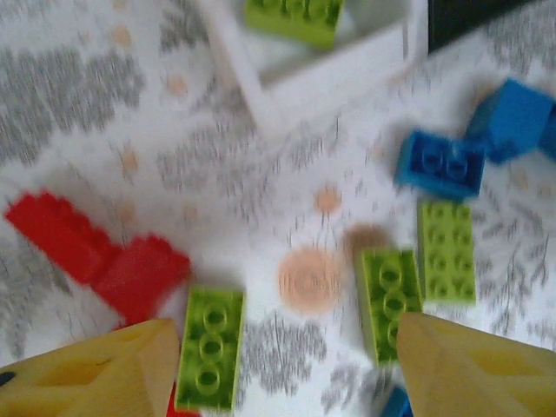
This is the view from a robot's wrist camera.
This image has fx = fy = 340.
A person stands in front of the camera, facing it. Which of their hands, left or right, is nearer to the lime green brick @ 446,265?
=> left
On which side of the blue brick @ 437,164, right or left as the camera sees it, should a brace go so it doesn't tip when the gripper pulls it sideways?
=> left
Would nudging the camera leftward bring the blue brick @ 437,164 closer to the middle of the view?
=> no
